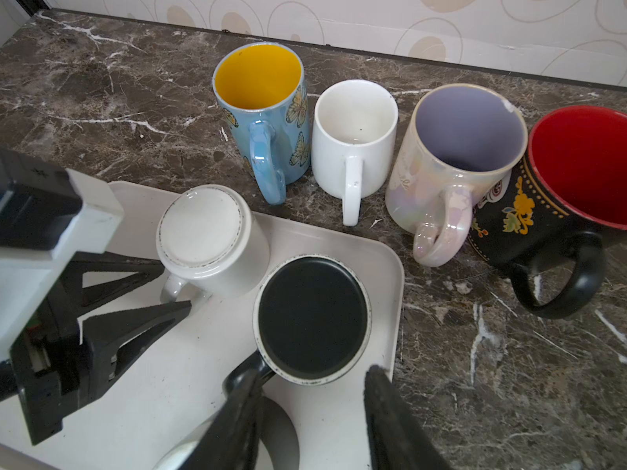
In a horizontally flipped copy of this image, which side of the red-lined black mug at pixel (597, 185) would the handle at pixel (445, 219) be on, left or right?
right
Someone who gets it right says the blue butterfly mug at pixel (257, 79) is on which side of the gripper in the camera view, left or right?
left
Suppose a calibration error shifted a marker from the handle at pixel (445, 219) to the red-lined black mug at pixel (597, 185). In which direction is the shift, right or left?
right
